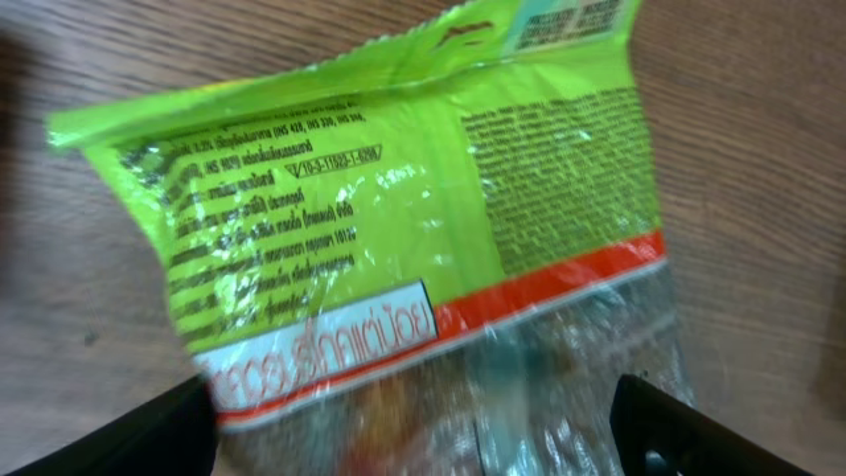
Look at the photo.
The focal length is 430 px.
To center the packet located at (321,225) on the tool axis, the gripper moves 25 mm left and 29 mm up.
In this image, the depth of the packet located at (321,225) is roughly 109 mm.
